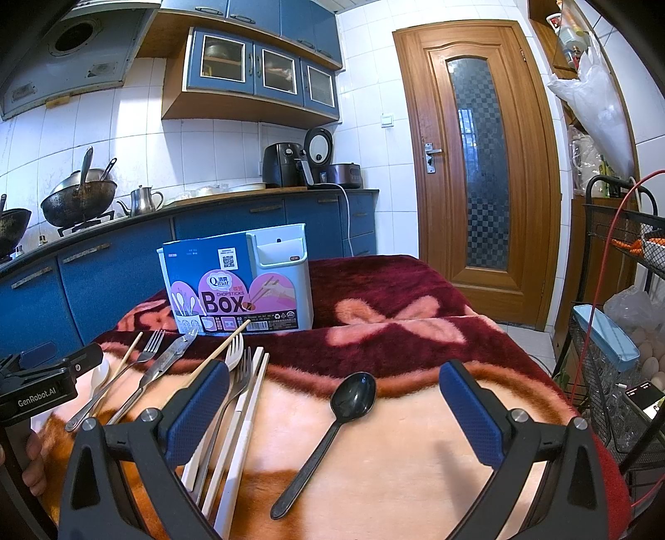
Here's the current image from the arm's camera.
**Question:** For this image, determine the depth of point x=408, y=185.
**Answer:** Around 54.9 in.

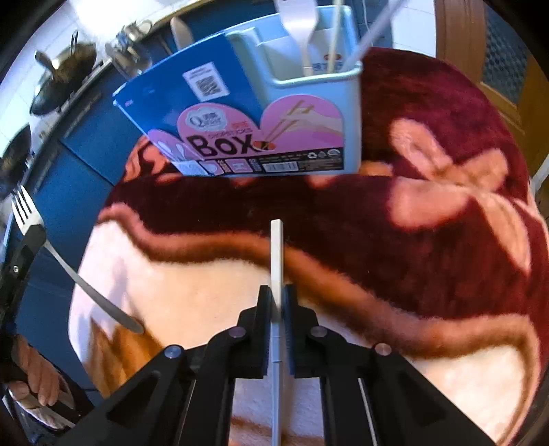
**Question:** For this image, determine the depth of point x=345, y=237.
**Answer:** Around 4.9 in.

